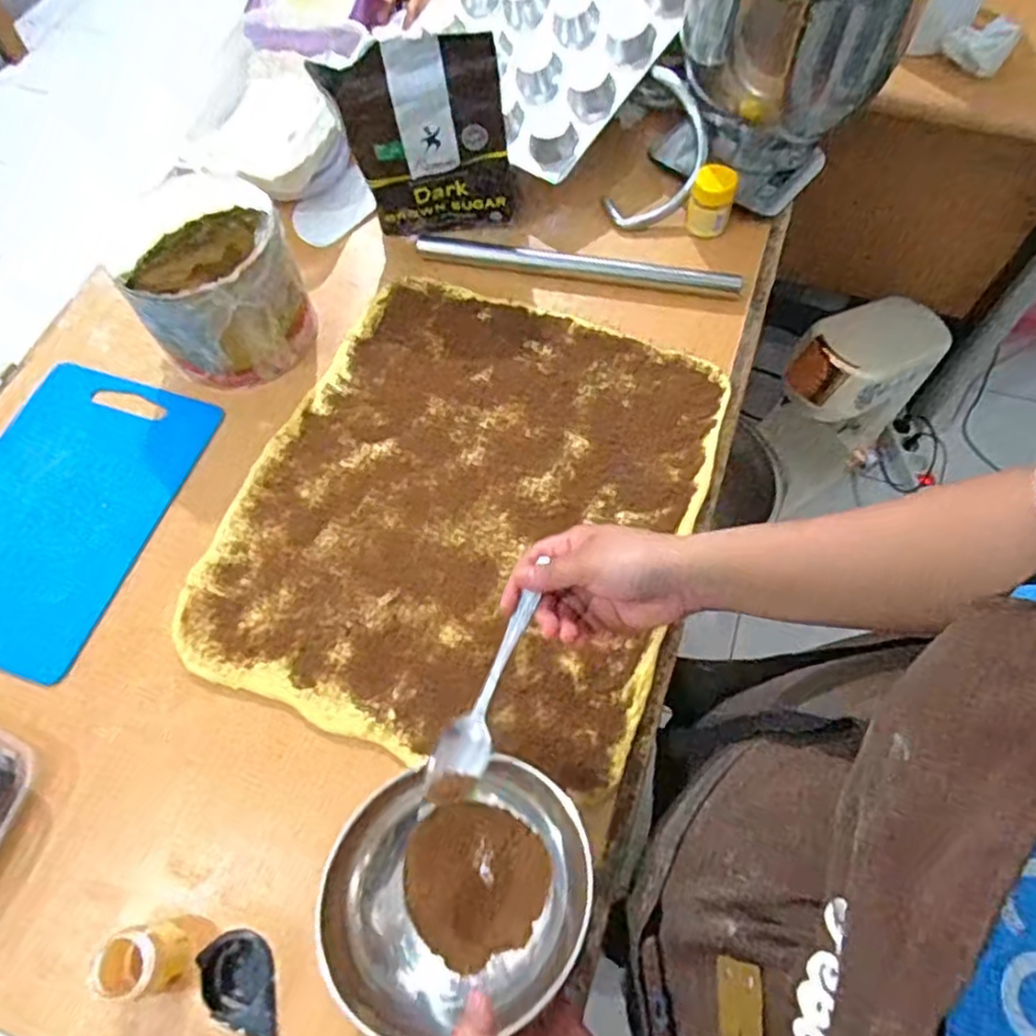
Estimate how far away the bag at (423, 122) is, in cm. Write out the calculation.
Opposite edges: (398, 35), (426, 233)
Actual size: about 20.1 cm
Size in pixels = sqrt((426 - 398)^2 + (233 - 35)^2) = 200 px
Focal length: about 710 px
Distance = focal length * actual size / size in pixels = 710 * 20.1 / 200 = 71.4 cm
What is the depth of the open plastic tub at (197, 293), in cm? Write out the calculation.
Opposite edges: (155, 189), (285, 373)
Actual size: about 21.4 cm
Size in pixels = sqrt((285 - 155)^2 + (373 - 189)^2) = 225 px
Distance = focal length * actual size / size in pixels = 710 * 21.4 / 225 = 67.5 cm
